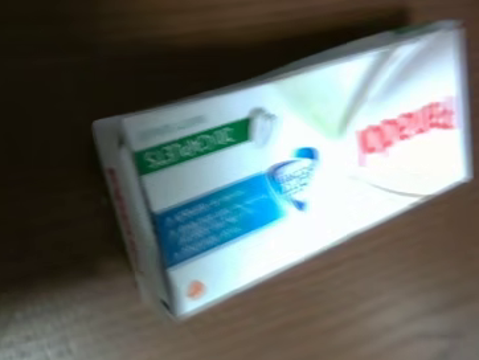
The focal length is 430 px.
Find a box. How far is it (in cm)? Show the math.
Pixel: (258, 170)
Endpoints: (273, 72), (328, 248)
Size in the image = √((328 - 273)² + (248 - 72)²) = 184 px
Actual size ≈ 5.1 cm
Depth = focal length · actual size / size in the image = 430 · 5.1 / 184 = 11.9 cm
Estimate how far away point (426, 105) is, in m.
0.13
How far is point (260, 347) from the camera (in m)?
0.15
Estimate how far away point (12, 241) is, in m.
0.11
